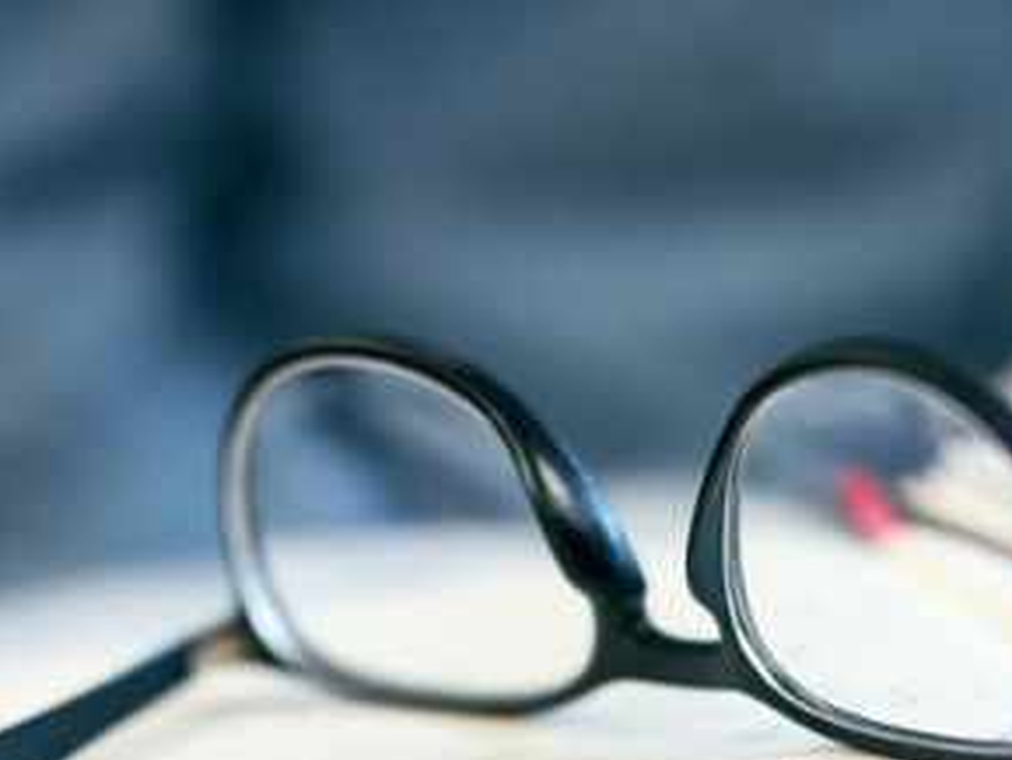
Estimate depth: the eyeglass lens seen at (905, 565).
Answer:
0.613 metres.
In this picture, how far from the camera is the eyeglass nose bridge?
Answer:
0.555 metres.
How far is the black eyeglass frame seen at (618, 653) from where the picture was taken?
Answer:
0.556 metres.
Can u tell how long the eyeglass nose bridge is
Answer:
0.019 metres.
